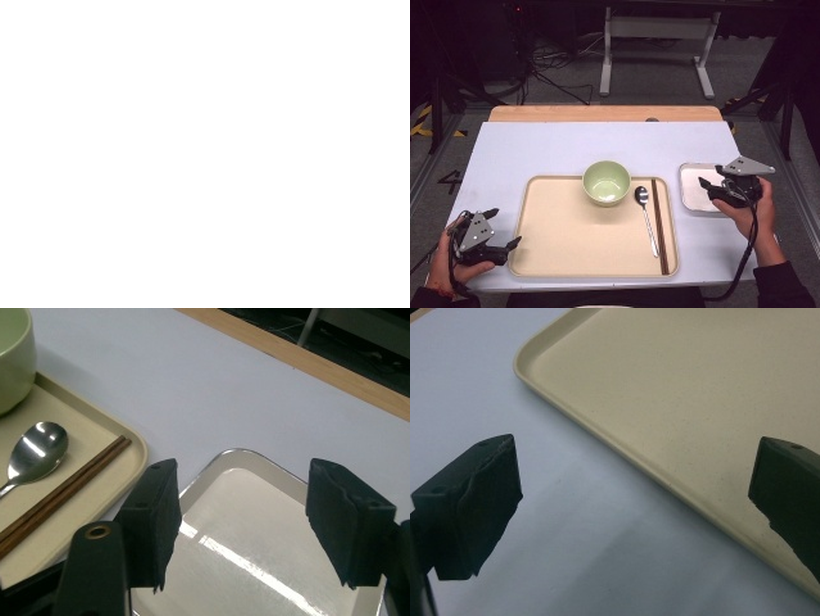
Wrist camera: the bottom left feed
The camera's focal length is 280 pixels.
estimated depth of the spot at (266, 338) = 432 millimeters
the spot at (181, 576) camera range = 185 millimeters
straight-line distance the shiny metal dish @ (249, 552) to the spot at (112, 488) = 113 millimeters
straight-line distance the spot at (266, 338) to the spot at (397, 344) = 1338 millimeters
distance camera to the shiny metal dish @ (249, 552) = 201 millimeters
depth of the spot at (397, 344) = 1356 millimeters
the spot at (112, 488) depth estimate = 213 millimeters
